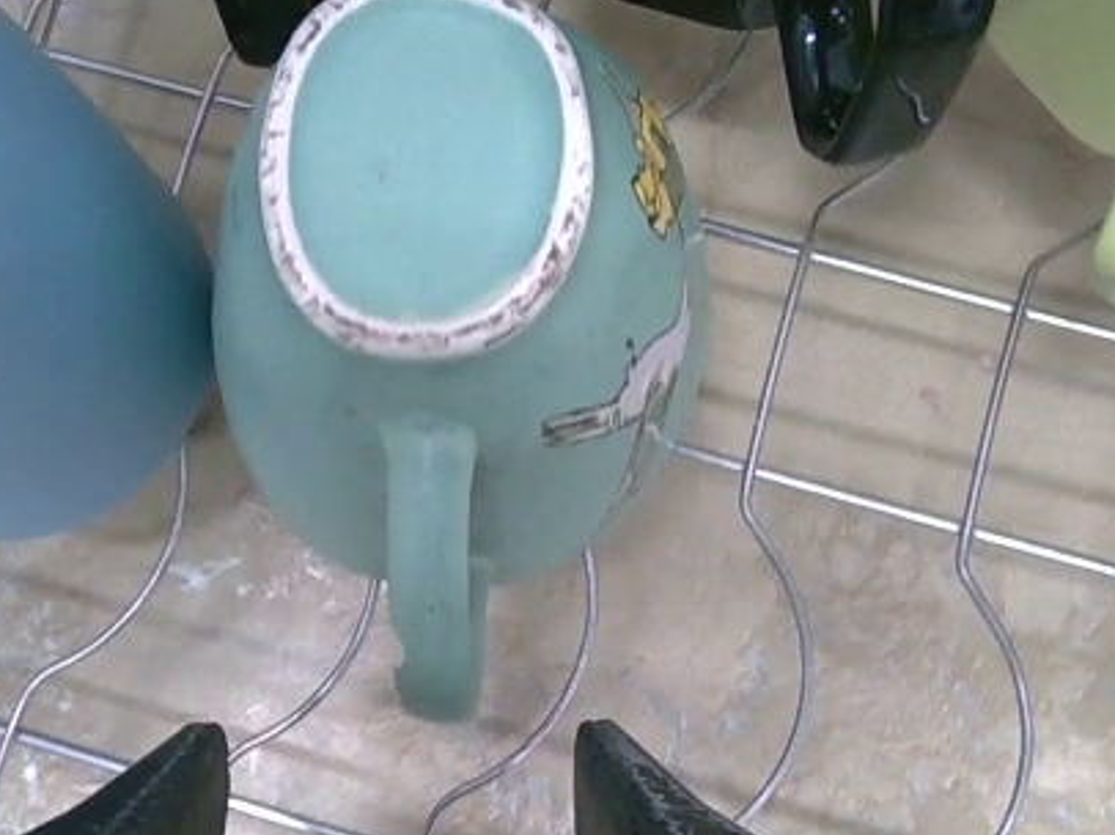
1. If the handle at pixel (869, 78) were pushed directly away from the centre of the photo, which way would it move in the image, right or left?
Right
2. Suppose the camera faces due south. Is the handle on the west or east side of the teal mug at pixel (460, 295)?
West
3. If you read the image row by row starting at the bottom edge, which of the teal mug or the handle comes up first?
The teal mug
